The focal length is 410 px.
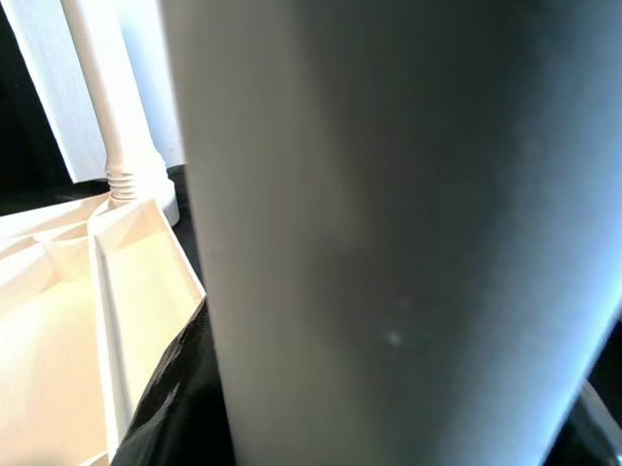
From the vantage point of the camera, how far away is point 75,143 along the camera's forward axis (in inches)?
20.03

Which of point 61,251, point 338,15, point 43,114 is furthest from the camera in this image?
point 43,114

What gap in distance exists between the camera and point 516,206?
0.155ft

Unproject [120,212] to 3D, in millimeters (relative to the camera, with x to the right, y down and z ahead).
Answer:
(-159, -18, 338)

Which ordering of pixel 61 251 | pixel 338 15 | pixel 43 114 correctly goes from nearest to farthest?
1. pixel 338 15
2. pixel 61 251
3. pixel 43 114

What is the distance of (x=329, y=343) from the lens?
0.189 feet

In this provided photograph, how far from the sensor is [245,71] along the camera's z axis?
49mm

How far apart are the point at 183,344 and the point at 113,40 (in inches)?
16.49

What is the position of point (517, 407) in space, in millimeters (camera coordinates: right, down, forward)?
(30, 26, 59)

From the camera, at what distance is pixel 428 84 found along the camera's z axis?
0.143 feet

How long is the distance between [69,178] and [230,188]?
1.826 feet

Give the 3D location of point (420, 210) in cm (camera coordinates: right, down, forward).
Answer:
(1.3, -0.3, 4.8)

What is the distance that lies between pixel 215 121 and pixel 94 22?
0.42m

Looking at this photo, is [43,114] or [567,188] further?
[43,114]

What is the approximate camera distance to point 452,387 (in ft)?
0.19

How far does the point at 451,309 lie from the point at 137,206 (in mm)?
345

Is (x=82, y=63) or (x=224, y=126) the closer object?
(x=224, y=126)

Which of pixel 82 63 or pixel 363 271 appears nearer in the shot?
pixel 363 271

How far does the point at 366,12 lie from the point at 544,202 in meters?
0.03

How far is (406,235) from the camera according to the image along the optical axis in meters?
0.05

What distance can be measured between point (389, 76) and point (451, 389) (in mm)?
43

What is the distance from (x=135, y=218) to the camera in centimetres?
34.5

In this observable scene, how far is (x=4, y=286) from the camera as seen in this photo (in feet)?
0.86
